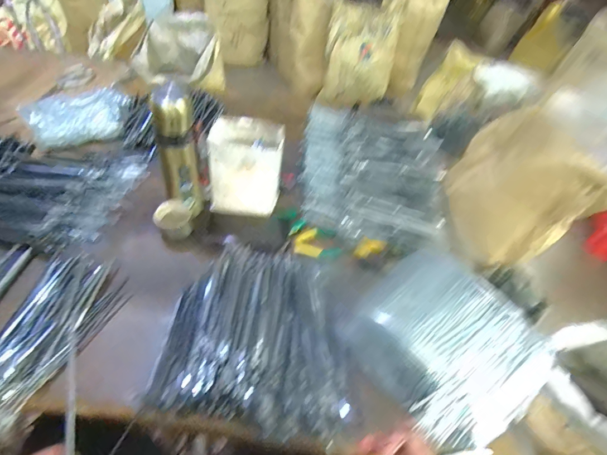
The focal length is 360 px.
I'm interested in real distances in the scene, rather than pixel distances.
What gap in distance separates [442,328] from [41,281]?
1.897 feet

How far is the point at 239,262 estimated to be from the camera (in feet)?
1.86

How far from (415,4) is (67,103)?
2182 mm

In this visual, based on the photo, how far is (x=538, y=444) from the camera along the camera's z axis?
0.75 m

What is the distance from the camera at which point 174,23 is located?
1286 mm

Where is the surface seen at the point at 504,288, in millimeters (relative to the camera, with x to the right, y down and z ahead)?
(634, 195, 1199)

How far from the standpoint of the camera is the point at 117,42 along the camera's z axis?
1.23 metres

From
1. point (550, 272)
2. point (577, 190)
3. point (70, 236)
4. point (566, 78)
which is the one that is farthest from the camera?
point (566, 78)

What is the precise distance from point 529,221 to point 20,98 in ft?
4.83

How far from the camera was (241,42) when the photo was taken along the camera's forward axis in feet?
7.65

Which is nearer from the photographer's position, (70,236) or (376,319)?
(376,319)

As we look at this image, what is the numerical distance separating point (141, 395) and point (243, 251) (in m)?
0.26

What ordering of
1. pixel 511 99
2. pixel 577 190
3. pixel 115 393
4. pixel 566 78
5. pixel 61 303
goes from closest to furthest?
pixel 115 393
pixel 61 303
pixel 577 190
pixel 511 99
pixel 566 78

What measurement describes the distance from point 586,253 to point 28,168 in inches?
81.39

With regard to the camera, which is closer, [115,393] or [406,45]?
[115,393]

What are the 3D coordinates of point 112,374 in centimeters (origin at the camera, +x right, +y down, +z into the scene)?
(-26.0, 20.1, 46.4)

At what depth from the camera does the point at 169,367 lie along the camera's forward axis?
45.1 centimetres

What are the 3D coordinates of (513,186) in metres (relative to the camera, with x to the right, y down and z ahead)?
(0.570, -0.112, 1.031)

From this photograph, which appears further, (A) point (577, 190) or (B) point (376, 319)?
(A) point (577, 190)

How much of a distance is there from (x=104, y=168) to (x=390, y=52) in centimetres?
190.2

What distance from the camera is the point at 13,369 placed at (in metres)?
0.42

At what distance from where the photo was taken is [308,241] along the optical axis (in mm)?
650

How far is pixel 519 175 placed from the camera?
1013 millimetres
